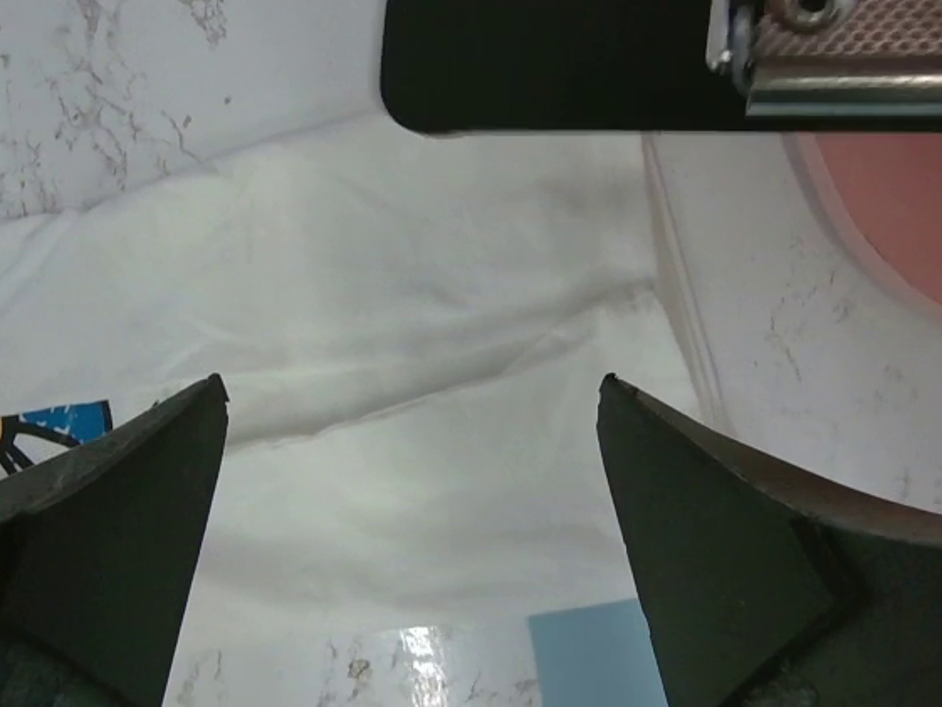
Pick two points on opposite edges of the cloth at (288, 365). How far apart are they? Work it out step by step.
True size ≈ 24.4 cm
Edge pixels: (248, 152), (339, 629)
Size in the image = √((339 − 248)² + (629 − 152)²) = 486 px
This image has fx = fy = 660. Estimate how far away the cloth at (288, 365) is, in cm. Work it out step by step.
Distance from the camera = focal length × true size / size in the image = 660 × 24.4 / 486 = 33.1 cm
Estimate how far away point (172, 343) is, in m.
0.36
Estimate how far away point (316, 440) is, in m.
0.33
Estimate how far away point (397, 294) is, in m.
0.32
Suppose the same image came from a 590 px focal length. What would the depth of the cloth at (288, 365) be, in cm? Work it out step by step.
Distance from the camera = focal length × true size / size in the image = 590 × 24.4 / 486 = 29.6 cm
